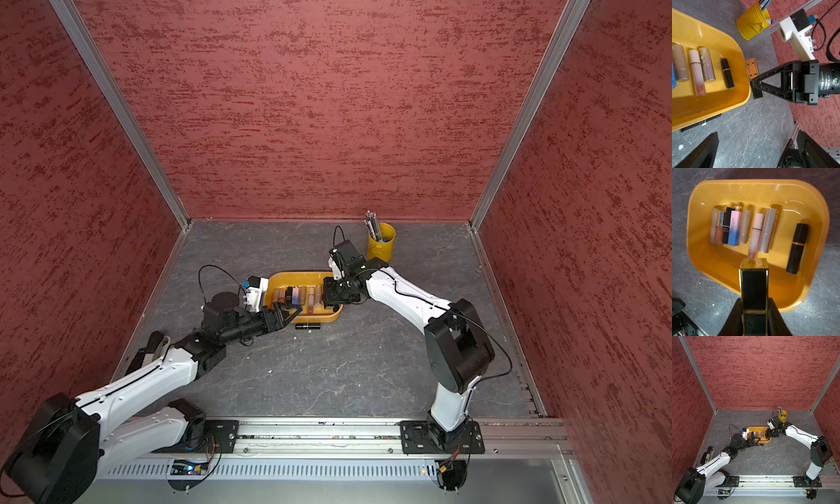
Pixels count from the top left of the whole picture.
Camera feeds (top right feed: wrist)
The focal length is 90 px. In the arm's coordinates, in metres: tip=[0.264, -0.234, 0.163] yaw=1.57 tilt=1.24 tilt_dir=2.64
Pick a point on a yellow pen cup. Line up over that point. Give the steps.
Yellow pen cup: pixel (752, 24)
Where the gripper would land: (689, 138)
Error right in the image ≈ 0.078 m
Error up in the image ≈ 0.364 m
Image right, in the arm's axes = (cos(yaw), sin(yaw)) = (cos(1.57), sin(1.57)) = (0.001, 1.000)
Image up, in the arm's axes = (-sin(yaw), cos(yaw)) = (-1.000, 0.001)
Move = error right × image right + error up × image up = 0.078 × (0.001, 1.000) + 0.364 × (-1.000, 0.001) = (-0.364, 0.078) m
Goal = tip + move = (0.264, -0.234) + (-0.364, 0.078) = (-0.100, -0.156) m
Length of the move = √((-0.364)² + 0.078²) = 0.372 m
Lined up before the move (within 0.02 m)? 0.372 ≥ 0.02, so no
